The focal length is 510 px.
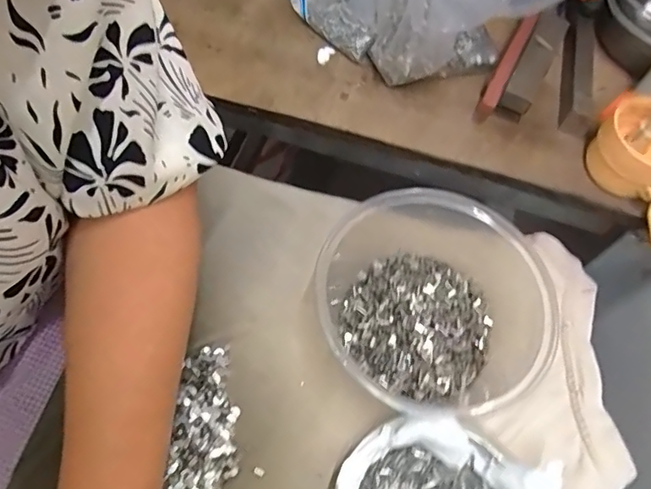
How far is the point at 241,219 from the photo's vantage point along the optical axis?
0.39 m

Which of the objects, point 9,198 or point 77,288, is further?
point 77,288

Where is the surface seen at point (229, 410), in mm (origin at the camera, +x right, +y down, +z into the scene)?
(-61, 106, 322)

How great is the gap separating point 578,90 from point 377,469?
13.23 inches

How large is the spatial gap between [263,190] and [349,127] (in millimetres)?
87

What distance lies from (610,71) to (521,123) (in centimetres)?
11.9

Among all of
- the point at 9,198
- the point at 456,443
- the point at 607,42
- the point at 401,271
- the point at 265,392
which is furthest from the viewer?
the point at 607,42

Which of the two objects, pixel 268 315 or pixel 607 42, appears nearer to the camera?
pixel 268 315

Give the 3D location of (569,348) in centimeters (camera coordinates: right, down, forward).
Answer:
(17.6, 7.5, 36.5)

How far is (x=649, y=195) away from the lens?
14.84 inches

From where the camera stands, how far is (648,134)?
37.4cm

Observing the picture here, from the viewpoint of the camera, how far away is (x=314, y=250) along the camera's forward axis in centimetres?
37.9

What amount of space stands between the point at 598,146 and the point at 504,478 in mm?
254

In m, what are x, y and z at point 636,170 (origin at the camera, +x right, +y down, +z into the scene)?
(0.225, -0.054, 0.367)

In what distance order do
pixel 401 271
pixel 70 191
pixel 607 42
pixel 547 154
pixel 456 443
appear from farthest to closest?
pixel 607 42 > pixel 547 154 > pixel 401 271 > pixel 456 443 > pixel 70 191

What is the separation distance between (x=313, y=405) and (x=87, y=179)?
194mm

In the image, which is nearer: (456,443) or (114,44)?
(114,44)

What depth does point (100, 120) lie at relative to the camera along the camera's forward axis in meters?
0.23

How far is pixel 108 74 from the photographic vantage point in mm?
222

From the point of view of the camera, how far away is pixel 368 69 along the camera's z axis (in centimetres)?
43.8

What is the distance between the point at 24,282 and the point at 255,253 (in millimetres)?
164

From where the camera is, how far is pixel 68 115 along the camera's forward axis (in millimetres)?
205

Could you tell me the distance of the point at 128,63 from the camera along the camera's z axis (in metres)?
0.22
